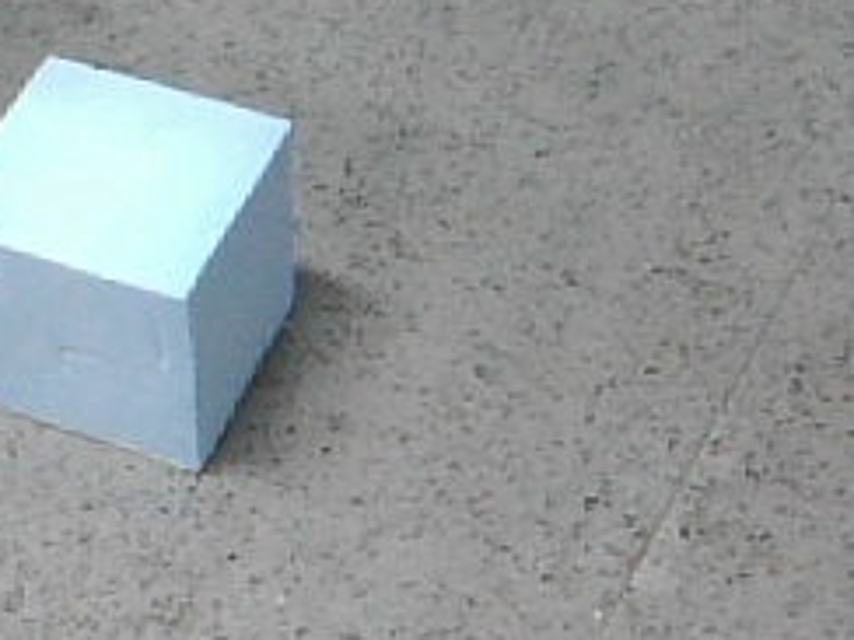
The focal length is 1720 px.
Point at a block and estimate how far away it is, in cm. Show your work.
Position in the image: (113, 239)
Opposite edges: (56, 424), (167, 89)
Size in the image = √((167 − 56)² + (424 − 89)²) = 353 px
True size ≈ 8.1 cm
Depth = focal length × true size ÷ size in the image = 1720 × 8.1 ÷ 353 = 39.5 cm
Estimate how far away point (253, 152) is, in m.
0.380
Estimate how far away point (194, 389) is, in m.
0.379
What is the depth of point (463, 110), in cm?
47.6
